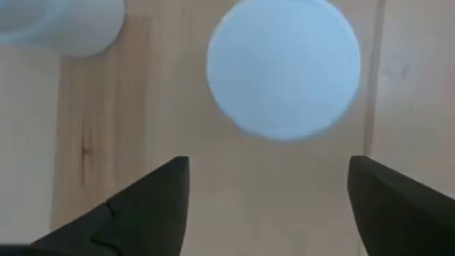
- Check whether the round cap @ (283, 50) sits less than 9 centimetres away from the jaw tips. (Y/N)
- Y
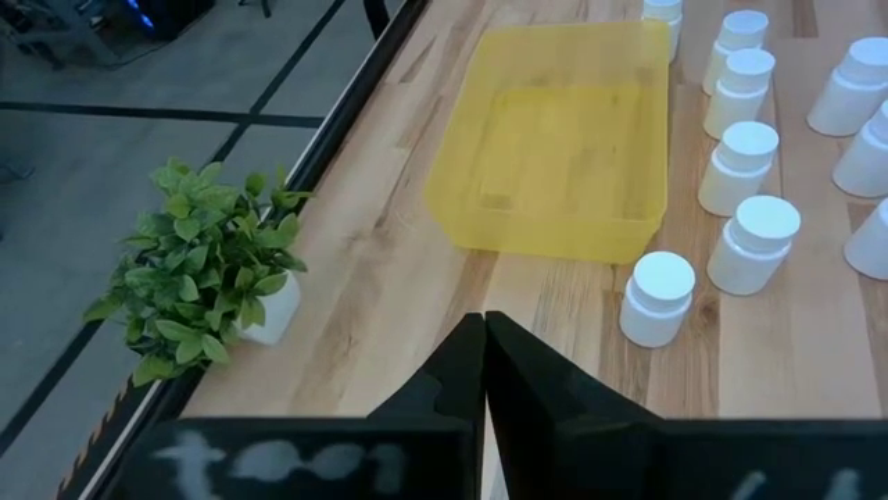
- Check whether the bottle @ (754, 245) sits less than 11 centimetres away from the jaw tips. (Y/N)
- N
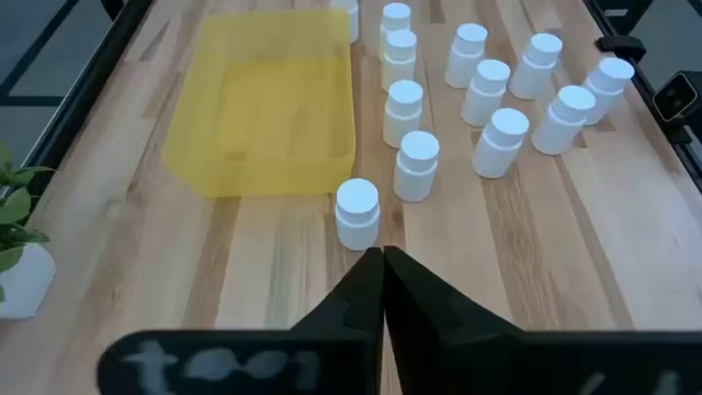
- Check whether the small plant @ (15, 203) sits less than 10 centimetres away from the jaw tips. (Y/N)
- N
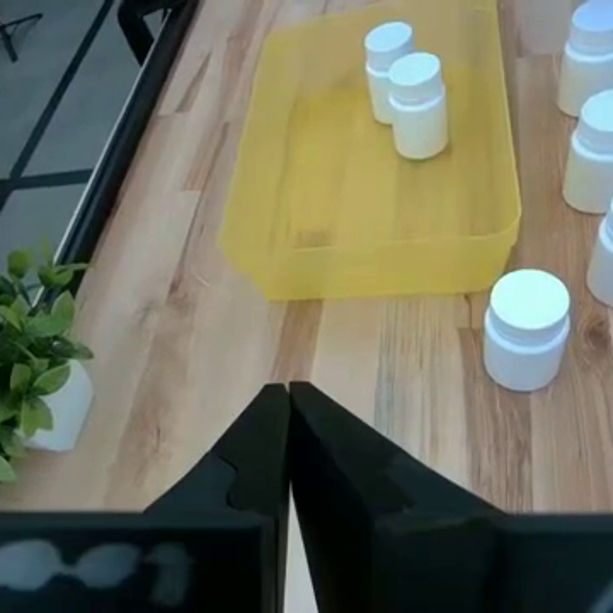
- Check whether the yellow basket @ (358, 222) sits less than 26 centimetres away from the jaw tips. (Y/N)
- N
